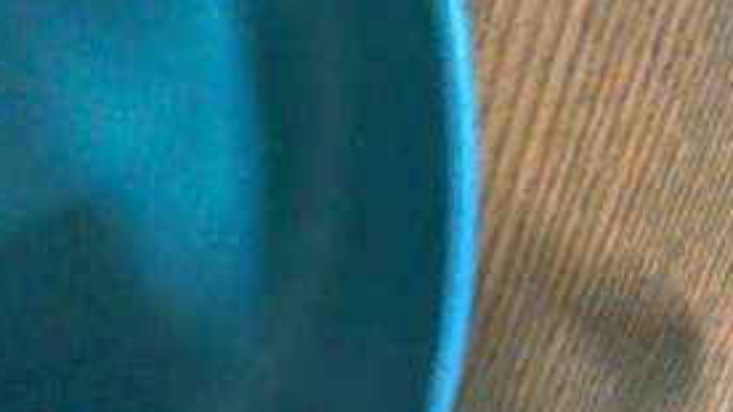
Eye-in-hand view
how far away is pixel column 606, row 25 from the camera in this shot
10.6 centimeters.
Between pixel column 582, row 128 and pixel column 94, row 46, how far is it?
7.0 centimeters.
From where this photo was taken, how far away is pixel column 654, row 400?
12.4 centimeters.
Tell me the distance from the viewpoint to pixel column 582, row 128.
11.2 centimeters.
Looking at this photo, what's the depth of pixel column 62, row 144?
13.1 centimeters.
